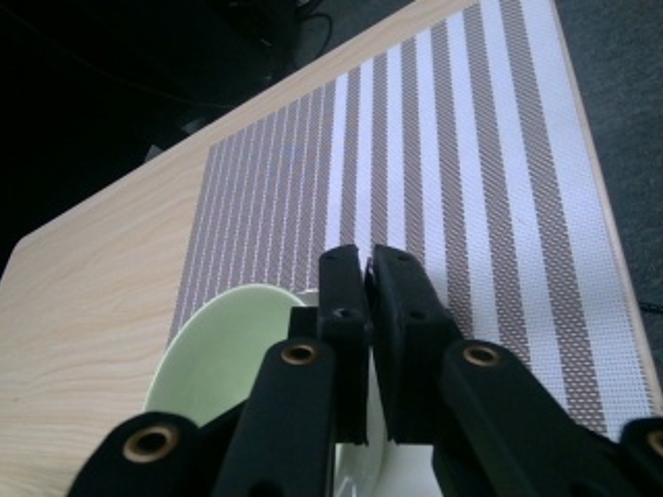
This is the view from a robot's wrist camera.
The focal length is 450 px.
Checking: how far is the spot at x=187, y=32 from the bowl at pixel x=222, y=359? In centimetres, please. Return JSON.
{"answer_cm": 151.1}
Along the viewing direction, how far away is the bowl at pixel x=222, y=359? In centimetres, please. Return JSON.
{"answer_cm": 23.4}
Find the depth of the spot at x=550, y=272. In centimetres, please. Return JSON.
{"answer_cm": 19.9}
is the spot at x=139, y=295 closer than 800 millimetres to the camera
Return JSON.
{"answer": true}
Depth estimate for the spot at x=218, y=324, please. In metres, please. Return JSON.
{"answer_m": 0.226}
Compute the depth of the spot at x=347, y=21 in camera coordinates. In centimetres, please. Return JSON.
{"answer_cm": 166.1}
